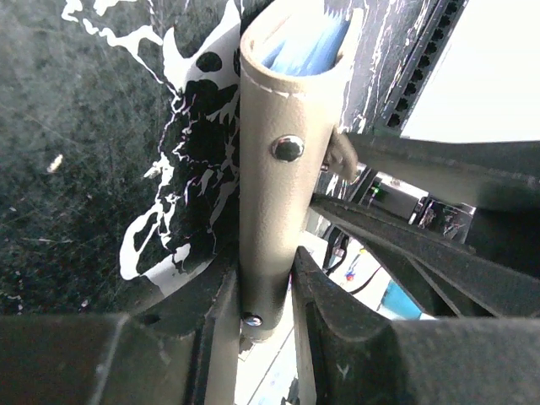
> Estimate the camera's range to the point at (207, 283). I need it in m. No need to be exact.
~0.10 metres
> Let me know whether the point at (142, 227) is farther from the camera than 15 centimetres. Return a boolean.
false
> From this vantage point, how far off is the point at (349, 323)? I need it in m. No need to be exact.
~0.07 metres
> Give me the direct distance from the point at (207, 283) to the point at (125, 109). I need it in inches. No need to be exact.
~2 inches
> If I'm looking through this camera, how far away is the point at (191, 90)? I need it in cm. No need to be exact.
~9 centimetres
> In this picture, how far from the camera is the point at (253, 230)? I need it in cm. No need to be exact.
~10 centimetres
